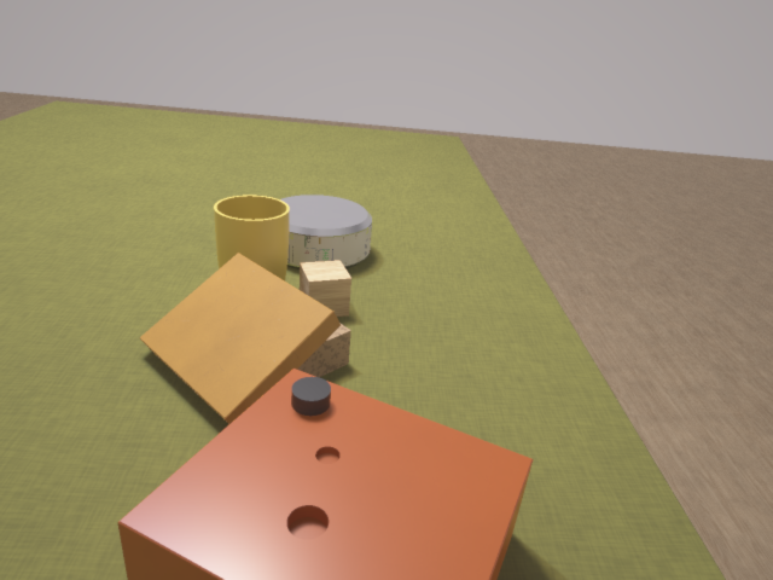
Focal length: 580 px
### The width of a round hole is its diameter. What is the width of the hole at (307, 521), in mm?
13

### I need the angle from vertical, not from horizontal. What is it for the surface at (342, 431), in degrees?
90

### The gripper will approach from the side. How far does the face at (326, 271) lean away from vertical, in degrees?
90

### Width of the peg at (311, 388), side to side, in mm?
16

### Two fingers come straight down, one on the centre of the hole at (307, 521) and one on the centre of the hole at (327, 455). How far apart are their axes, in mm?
30

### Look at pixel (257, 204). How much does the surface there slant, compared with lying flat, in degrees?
90

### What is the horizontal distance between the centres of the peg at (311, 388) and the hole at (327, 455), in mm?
30

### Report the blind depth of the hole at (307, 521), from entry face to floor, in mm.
6

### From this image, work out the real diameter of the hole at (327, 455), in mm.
9

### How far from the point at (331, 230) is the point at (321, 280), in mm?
71

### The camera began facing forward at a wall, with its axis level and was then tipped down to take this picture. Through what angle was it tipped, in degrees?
27

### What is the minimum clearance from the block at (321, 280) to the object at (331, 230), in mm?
35

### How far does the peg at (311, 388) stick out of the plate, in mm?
8

